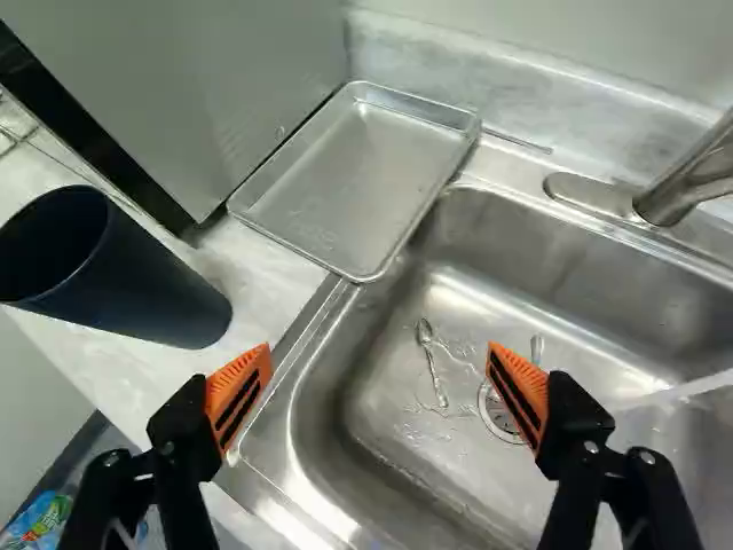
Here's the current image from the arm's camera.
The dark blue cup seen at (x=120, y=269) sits 17.8 centimetres from the camera.
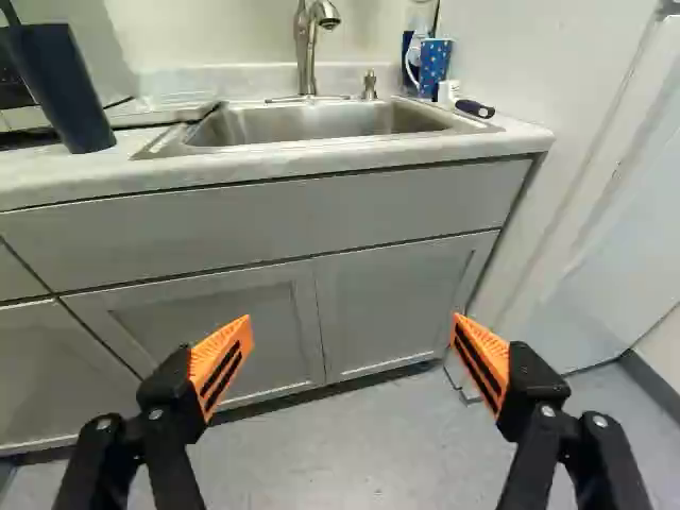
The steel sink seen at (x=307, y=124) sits 77.1 centimetres from the camera.
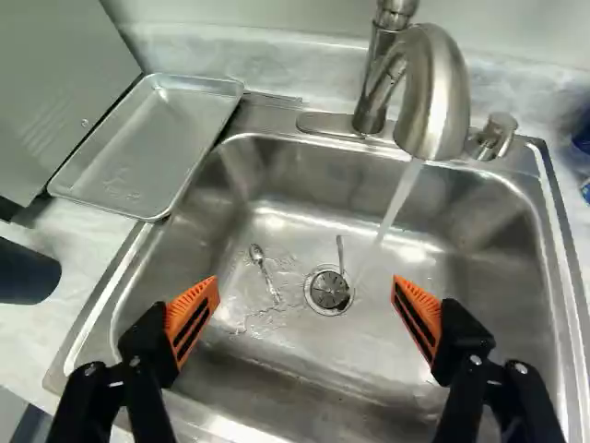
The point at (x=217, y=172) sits 40.7 centimetres from the camera.
